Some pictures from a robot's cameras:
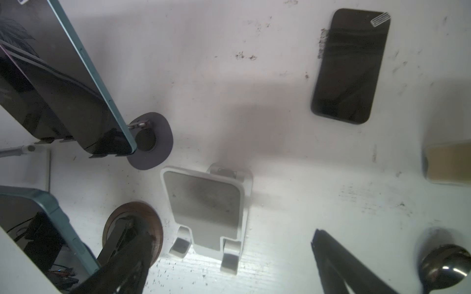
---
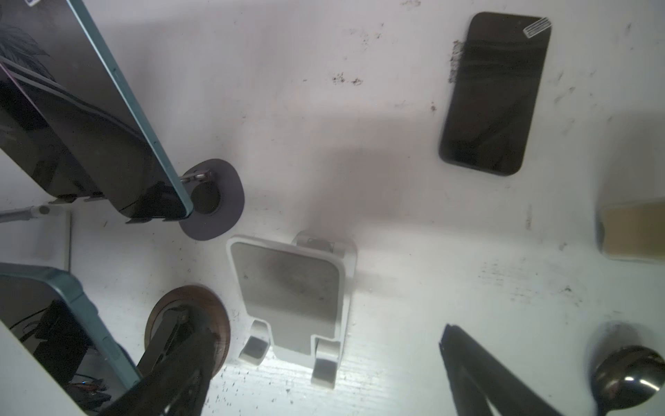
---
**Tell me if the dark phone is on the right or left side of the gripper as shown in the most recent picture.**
Right

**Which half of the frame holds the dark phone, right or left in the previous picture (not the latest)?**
Right

